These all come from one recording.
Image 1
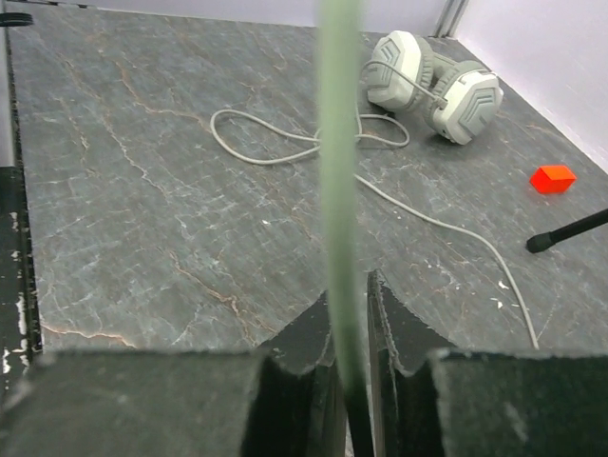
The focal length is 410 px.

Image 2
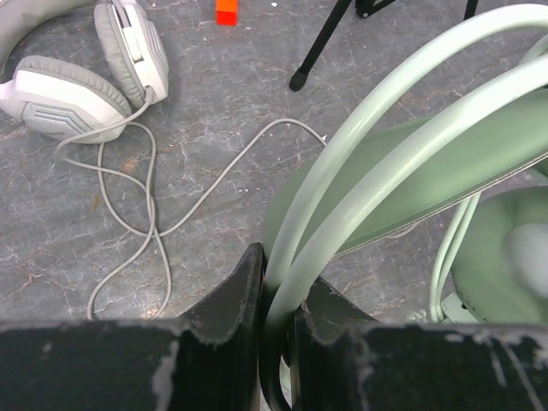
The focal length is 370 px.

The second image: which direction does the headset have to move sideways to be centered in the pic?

right

